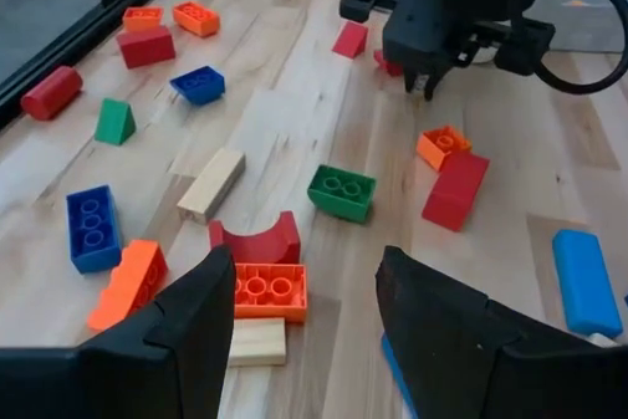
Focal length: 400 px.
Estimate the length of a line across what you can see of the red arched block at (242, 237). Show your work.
Actual size ≈ 6.0 cm
Edge pixels: (209, 237), (299, 237)
Size in the image = 299 − 209 = 90 px
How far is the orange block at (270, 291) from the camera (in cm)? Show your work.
Actual size ≈ 3.5 cm
Edge pixels: (270, 317), (272, 263)
Size in the image = √((272 − 270)² + (317 − 263)²) = 54 px
Distance = focal length × actual size / size in the image = 400 × 3.5 / 54 = 25.9 cm
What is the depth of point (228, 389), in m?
0.234
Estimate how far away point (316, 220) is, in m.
0.319
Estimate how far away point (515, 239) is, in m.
0.304
